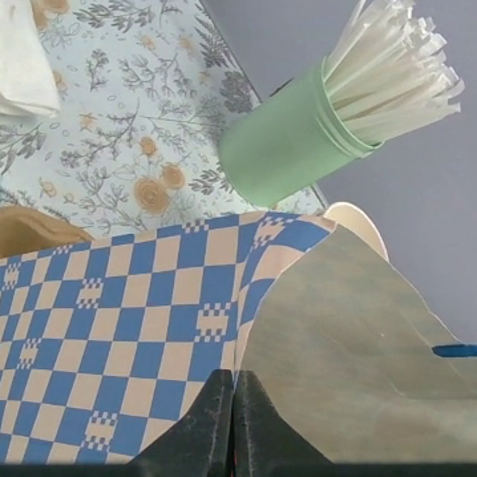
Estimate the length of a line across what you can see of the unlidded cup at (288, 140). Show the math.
True size ≈ 9.9 cm
Edges: (263, 103), (315, 179)
Apparent size = √((315 − 263)² + (179 − 103)²) = 92 px
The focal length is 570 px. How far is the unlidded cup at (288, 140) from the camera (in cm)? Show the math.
Distance = focal length × true size / apparent size = 570 × 9.9 / 92 = 61.3 cm
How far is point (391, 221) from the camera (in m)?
0.813
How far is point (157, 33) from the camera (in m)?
0.640
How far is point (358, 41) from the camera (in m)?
0.542
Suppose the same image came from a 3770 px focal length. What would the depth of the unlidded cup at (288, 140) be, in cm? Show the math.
Distance = focal length × true size / apparent size = 3770 × 9.9 / 92 = 405.7 cm
